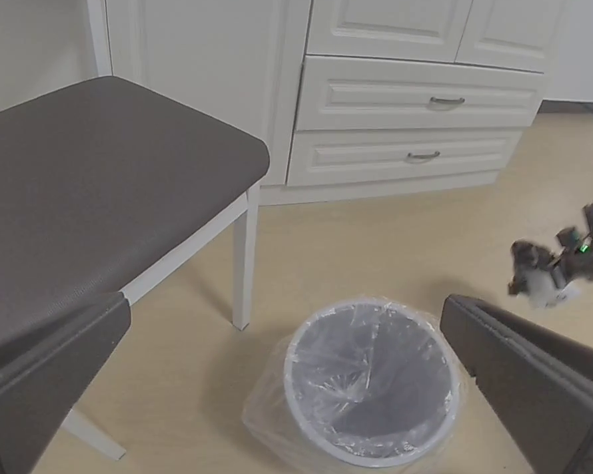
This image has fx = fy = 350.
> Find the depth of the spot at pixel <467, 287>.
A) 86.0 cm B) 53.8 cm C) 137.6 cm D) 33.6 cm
A)
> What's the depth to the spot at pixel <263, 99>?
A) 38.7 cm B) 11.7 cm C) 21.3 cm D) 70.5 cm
D)
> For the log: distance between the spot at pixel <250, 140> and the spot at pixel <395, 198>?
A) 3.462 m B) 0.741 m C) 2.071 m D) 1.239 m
B)
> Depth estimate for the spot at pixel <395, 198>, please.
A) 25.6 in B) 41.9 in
B)
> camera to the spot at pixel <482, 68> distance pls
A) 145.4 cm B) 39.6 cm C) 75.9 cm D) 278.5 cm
C)
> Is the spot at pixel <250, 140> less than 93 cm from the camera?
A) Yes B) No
A)
